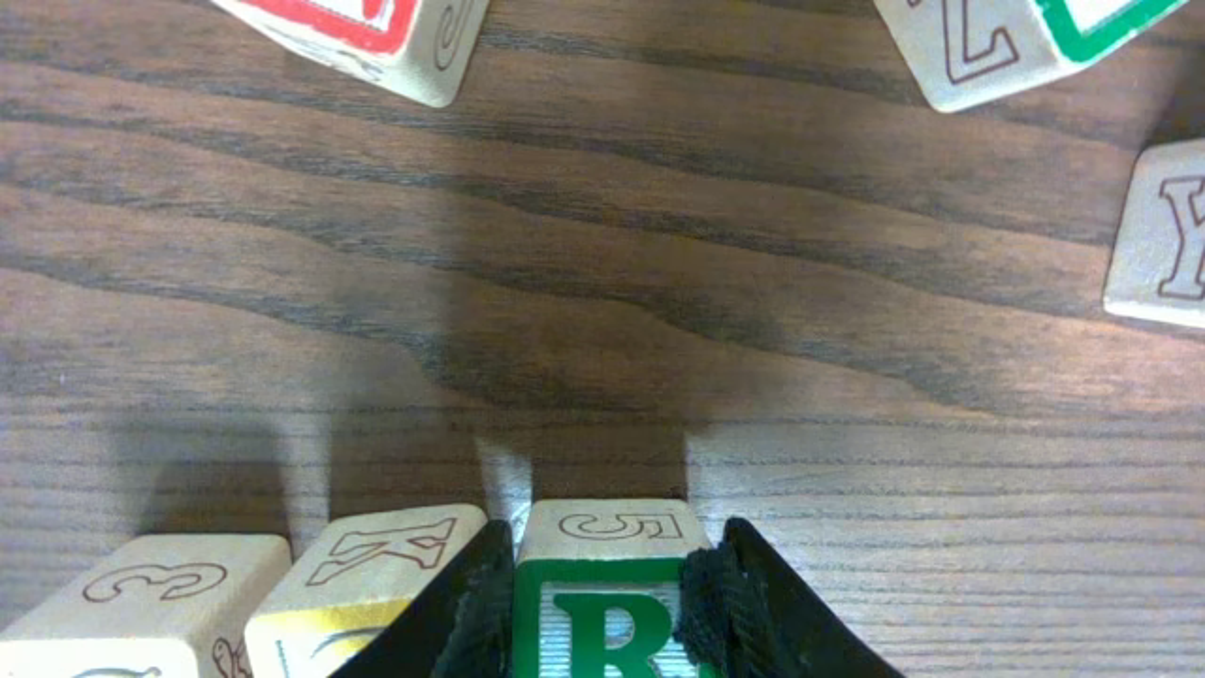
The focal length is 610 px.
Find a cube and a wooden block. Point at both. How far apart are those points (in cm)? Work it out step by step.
Cube: pixel (1156, 274), depth ≈ 10.4 cm
Wooden block: pixel (605, 548), depth ≈ 8.5 cm
Difference across the image ≈ 10.3 cm
Depth difference = 10.4 - 8.5 = 1.9 cm
Distance = sqrt(difference across the image^2 + depth difference^2) = sqrt(10.3^2 + 1.9^2) = 10.5 cm
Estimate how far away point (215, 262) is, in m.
0.10
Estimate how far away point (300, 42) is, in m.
0.09
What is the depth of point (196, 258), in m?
0.10
